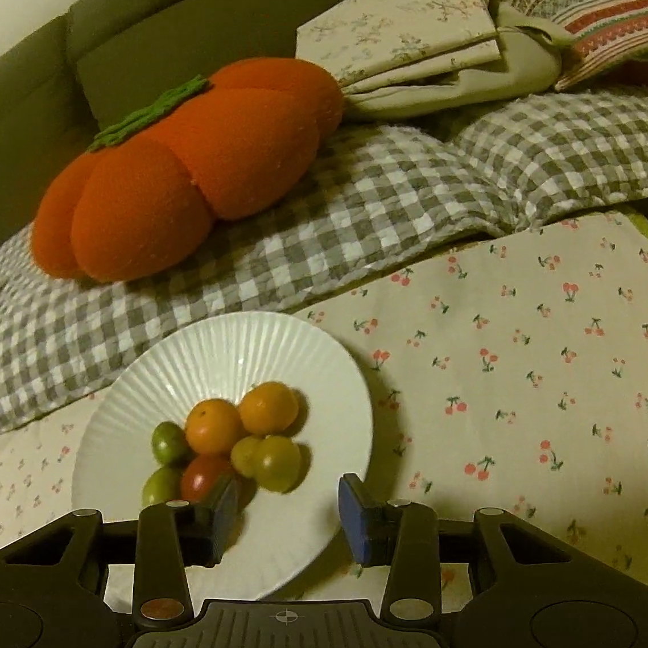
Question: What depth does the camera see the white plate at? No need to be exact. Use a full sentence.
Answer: The range from the camera to the white plate is 31 centimeters.

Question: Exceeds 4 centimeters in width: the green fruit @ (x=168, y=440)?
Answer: no

